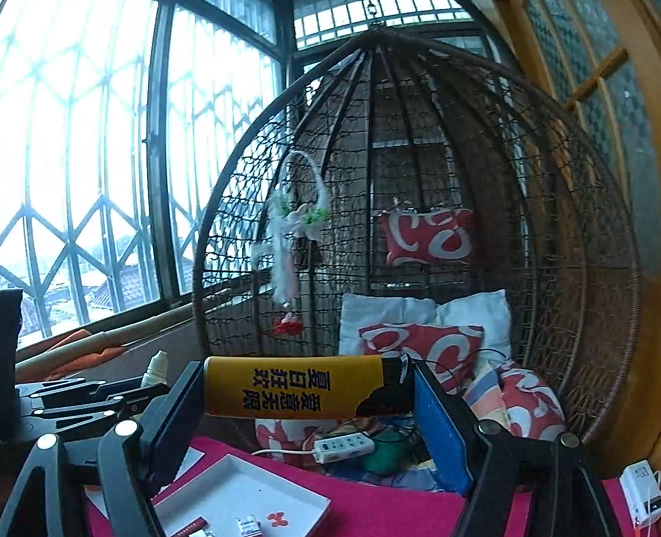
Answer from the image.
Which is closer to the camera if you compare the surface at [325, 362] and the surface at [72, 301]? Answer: The surface at [325, 362].
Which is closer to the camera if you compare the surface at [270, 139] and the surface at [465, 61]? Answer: The surface at [465, 61].
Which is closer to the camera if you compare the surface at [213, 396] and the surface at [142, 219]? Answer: The surface at [213, 396].
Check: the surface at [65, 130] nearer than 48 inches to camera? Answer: Yes.
